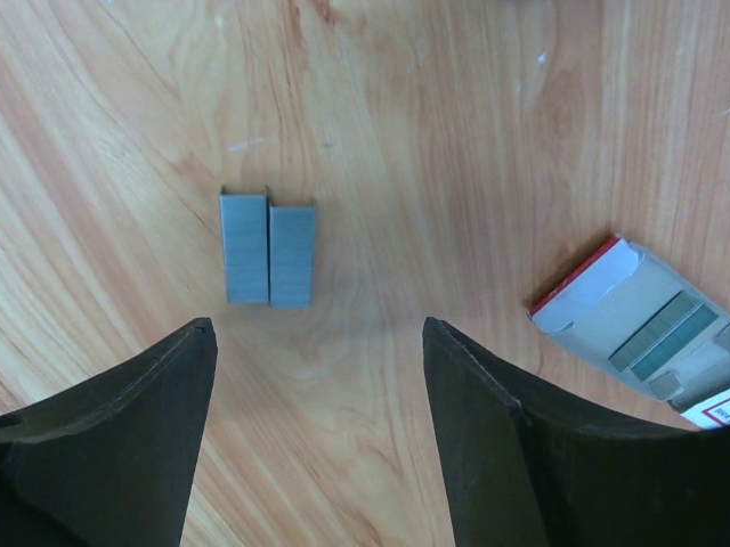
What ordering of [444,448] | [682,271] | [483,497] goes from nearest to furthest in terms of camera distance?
[483,497] < [444,448] < [682,271]

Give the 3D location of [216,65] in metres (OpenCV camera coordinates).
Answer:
(-0.037, -0.051, 0.117)

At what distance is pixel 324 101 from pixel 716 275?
0.490ft

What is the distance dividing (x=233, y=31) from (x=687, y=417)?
211 millimetres

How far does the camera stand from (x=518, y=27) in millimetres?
124

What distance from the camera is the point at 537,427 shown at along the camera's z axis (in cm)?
7.2

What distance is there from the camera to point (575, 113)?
0.139 m

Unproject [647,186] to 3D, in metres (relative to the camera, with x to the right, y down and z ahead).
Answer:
(0.085, -0.026, 0.156)

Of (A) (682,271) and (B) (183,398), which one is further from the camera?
(A) (682,271)

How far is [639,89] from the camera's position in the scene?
0.455ft

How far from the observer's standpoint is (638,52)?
13.3cm

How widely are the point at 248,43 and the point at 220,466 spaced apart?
0.161 m

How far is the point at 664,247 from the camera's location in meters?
0.170

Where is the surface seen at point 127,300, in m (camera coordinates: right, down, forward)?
(-0.075, 0.008, 0.148)

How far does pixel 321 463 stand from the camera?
0.204 m

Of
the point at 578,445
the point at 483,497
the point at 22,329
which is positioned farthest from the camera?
the point at 22,329

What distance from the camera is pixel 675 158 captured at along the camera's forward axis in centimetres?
15.2

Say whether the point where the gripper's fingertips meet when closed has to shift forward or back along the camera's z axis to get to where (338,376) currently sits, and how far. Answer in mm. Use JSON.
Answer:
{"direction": "forward", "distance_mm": 31}

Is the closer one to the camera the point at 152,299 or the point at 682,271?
the point at 152,299

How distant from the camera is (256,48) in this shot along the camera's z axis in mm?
116

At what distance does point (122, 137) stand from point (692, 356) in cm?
20.3

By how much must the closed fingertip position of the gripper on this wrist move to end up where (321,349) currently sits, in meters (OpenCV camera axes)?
(0.005, 0.009, 0.023)

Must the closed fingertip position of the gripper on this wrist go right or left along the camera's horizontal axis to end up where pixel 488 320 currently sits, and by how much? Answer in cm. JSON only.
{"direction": "right", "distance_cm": 6.3}

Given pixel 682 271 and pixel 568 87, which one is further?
pixel 682 271

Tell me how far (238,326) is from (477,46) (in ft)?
0.355

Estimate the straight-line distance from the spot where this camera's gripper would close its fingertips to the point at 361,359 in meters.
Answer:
0.036

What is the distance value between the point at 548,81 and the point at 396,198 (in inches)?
1.97
